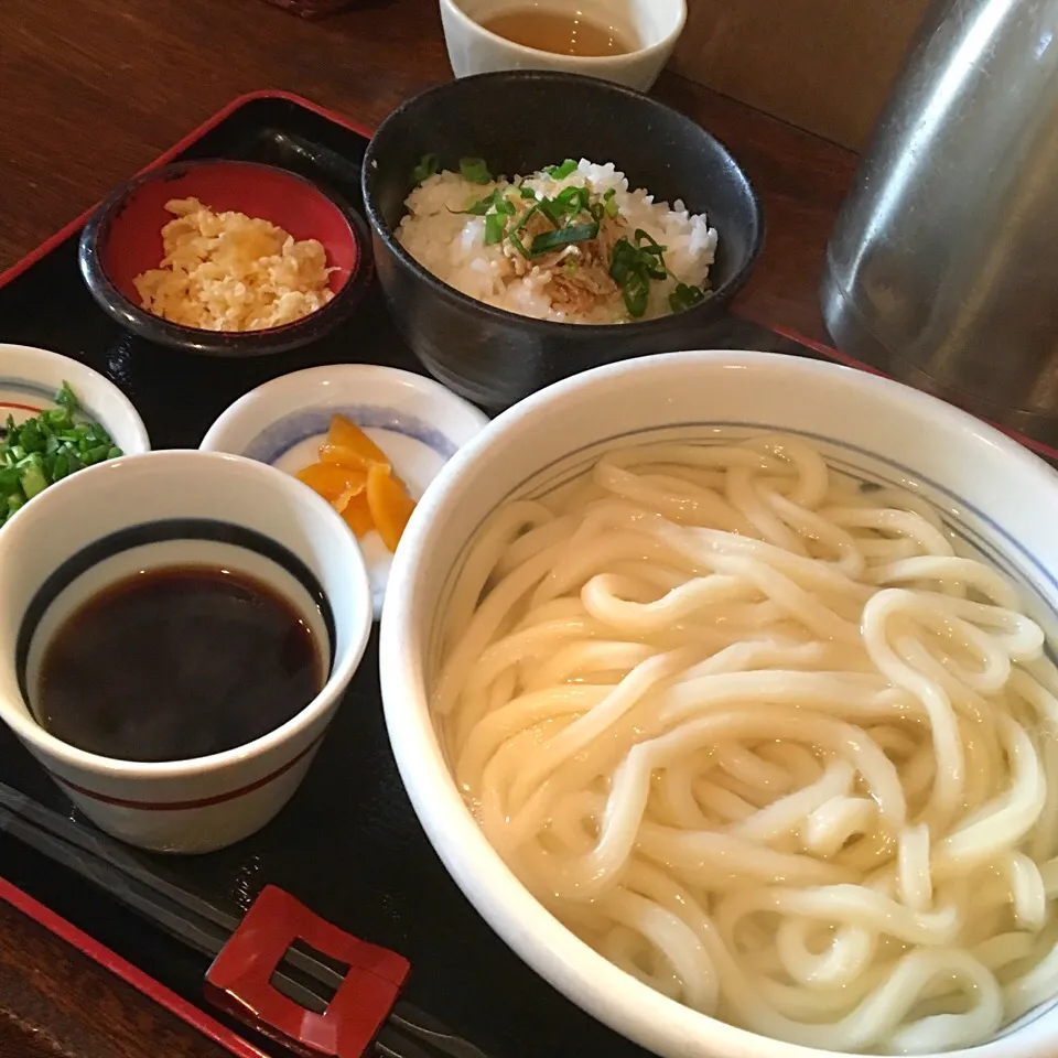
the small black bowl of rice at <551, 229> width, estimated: 12.3 cm
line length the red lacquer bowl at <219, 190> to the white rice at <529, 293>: 10.7 cm
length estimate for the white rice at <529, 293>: 10.1 cm
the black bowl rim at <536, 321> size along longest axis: 11.5 cm
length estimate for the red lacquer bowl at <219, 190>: 9.0 cm
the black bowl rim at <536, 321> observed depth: 46.3 cm
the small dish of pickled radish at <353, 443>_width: 7.5 cm
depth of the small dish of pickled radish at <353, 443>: 49.6 cm
